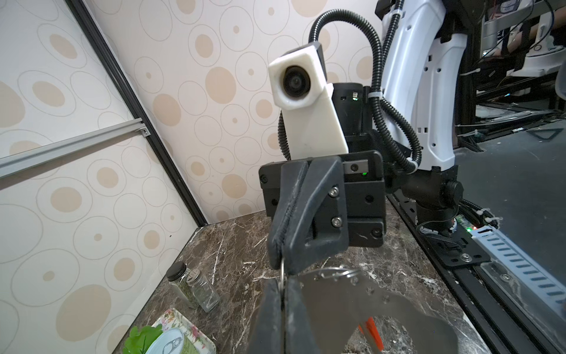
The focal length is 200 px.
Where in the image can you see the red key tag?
(377,337)

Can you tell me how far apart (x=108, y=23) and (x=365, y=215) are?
90.1 centimetres

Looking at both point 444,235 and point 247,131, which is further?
point 247,131

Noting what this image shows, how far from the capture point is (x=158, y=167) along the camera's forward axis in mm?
752

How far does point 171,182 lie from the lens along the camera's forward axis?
31.36 inches

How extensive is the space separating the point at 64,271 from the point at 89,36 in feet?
2.09

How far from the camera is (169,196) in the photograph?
0.77 metres

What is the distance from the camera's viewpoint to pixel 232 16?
1.889 feet

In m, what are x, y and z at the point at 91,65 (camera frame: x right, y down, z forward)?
(-0.583, -0.322, 0.610)

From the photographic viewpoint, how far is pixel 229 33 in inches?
23.39

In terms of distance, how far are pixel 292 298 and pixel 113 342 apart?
0.68 metres

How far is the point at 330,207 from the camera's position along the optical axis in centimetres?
14.2

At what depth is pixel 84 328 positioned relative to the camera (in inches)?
17.76

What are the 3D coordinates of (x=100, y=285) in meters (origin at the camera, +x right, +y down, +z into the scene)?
(-0.456, 0.257, 0.501)

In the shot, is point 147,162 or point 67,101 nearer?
point 67,101

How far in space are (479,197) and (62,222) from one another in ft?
3.17

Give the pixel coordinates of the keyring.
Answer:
(352,303)

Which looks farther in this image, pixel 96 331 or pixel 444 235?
pixel 96 331

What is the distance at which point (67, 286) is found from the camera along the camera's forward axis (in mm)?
443
